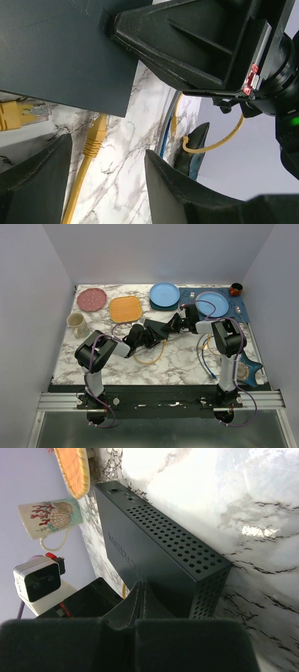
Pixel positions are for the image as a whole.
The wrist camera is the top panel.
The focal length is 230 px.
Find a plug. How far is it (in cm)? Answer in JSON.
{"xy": [0, 116], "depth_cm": 10.0}
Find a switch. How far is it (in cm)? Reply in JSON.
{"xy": [35, 35], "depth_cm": 8.8}
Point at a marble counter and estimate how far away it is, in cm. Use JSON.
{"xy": [122, 175], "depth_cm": 26.0}
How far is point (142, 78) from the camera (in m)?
0.246
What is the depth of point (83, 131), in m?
0.175
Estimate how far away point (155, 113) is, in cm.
31.1
